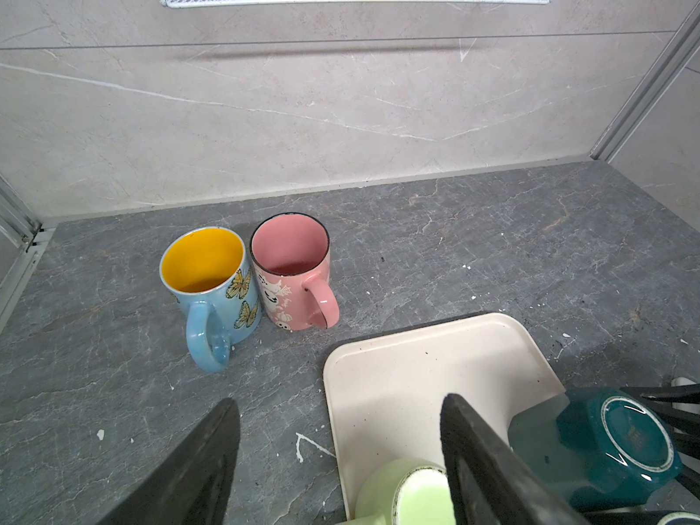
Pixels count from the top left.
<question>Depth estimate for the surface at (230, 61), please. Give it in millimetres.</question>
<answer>About 400 millimetres.</answer>
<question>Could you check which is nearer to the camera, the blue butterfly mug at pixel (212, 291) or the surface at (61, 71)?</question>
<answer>The blue butterfly mug at pixel (212, 291).</answer>
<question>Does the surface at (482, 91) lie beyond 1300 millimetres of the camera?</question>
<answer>No.</answer>
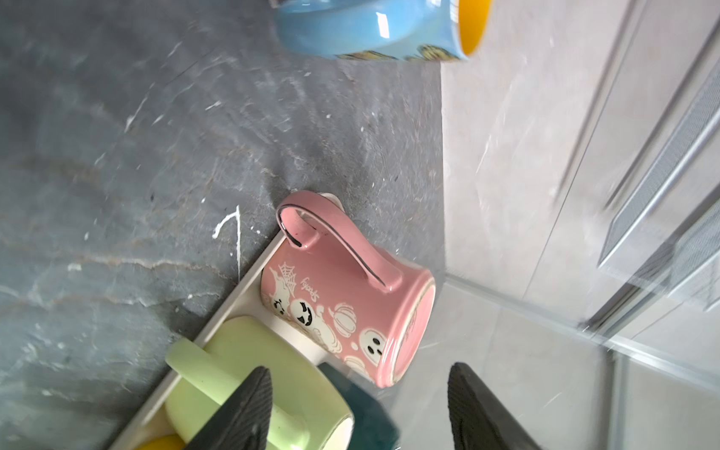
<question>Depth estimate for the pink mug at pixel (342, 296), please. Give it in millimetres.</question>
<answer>About 193 millimetres.</answer>
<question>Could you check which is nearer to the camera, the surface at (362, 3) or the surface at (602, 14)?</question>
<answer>The surface at (362, 3).</answer>
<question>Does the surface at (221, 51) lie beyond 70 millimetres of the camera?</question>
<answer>Yes.</answer>
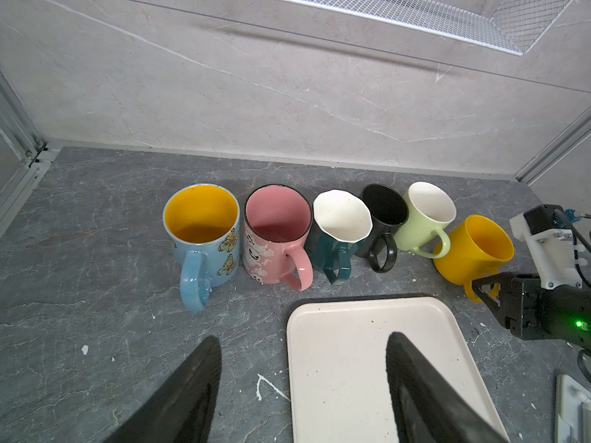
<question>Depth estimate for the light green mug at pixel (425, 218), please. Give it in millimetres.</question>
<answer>About 376 millimetres.</answer>
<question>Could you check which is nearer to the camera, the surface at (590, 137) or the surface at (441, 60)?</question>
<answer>The surface at (441, 60).</answer>
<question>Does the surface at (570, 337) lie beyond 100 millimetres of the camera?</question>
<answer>Yes.</answer>
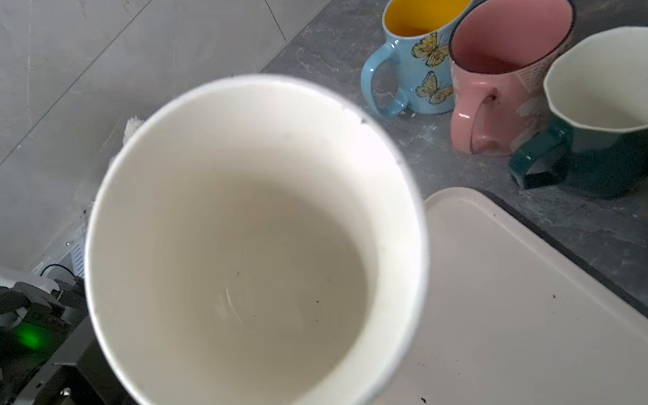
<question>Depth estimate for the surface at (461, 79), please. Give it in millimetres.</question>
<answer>About 374 millimetres.</answer>
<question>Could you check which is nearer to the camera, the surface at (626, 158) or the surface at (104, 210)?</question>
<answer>The surface at (104, 210).</answer>
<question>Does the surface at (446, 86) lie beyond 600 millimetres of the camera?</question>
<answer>No.</answer>
